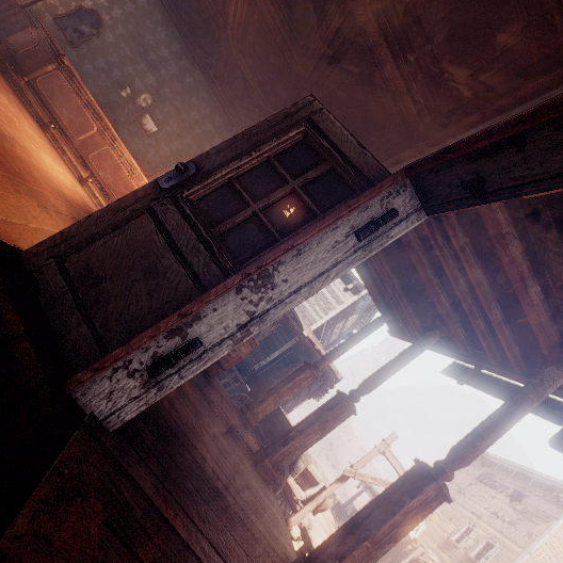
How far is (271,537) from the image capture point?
3194mm

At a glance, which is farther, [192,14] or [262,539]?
[192,14]

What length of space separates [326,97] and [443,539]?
27.8m

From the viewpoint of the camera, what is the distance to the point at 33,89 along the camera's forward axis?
587cm

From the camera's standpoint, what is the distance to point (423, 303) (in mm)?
6068

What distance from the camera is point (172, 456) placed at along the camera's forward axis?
2.29 meters

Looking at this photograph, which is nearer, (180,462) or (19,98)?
(180,462)

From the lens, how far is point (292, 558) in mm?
3490

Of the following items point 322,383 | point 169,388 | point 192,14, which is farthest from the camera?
point 322,383

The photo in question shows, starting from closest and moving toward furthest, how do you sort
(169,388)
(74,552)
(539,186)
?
(74,552)
(539,186)
(169,388)

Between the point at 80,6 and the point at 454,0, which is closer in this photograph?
the point at 454,0

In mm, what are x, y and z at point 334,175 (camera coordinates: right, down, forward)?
(1012, -2006, 6541)

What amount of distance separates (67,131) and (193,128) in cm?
377

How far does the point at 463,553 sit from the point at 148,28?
29.2 meters

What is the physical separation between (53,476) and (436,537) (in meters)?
29.2

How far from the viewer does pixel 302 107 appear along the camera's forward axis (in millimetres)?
2441

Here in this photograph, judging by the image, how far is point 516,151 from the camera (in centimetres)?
142

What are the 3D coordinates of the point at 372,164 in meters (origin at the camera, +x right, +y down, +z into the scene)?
(0.59, -0.75, 2.23)

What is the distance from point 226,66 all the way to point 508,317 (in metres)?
7.80

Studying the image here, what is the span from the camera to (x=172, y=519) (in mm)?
1758

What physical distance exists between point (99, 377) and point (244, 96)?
8.02m

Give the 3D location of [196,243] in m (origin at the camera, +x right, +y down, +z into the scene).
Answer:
(-0.50, -0.22, 2.06)

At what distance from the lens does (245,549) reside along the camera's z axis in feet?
8.10
